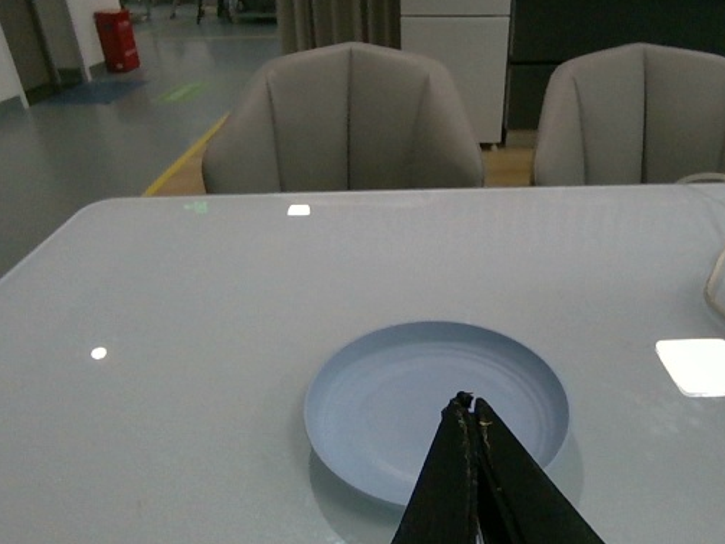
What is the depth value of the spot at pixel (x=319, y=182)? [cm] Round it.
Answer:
105 cm
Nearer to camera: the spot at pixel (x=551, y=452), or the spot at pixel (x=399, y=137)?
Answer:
The spot at pixel (x=551, y=452)
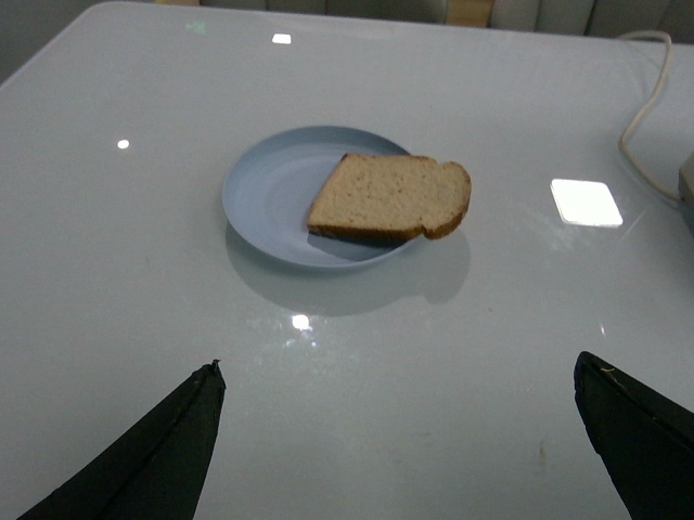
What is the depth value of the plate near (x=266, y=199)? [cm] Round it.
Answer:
42 cm
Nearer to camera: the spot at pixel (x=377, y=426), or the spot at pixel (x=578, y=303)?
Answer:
The spot at pixel (x=377, y=426)
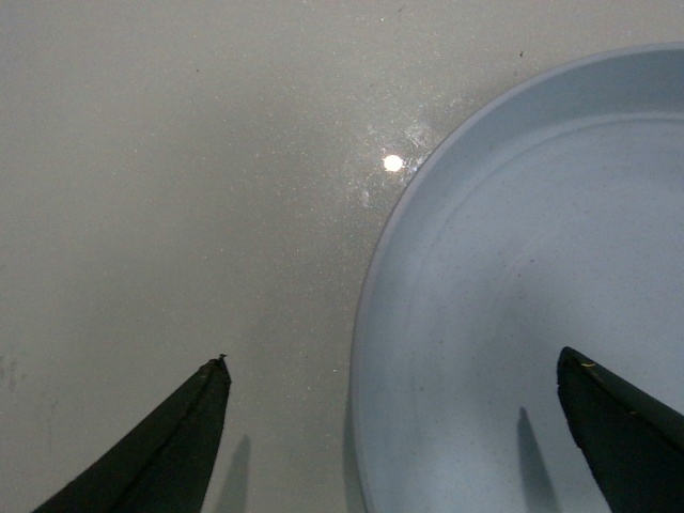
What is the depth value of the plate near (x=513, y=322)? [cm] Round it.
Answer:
13 cm
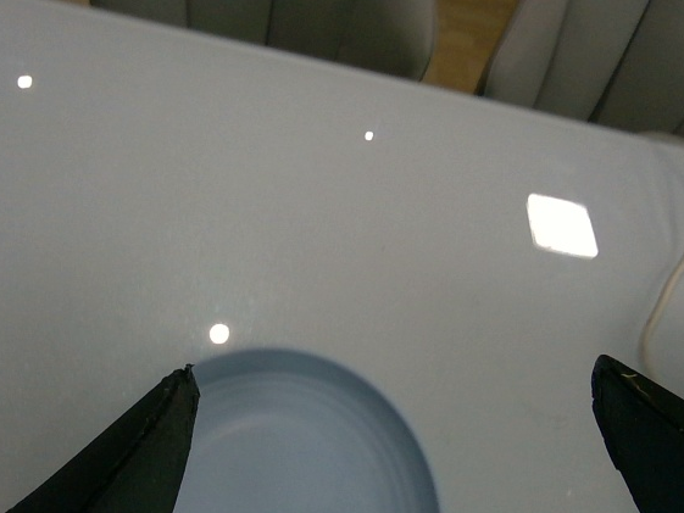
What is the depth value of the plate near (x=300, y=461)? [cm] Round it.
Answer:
30 cm
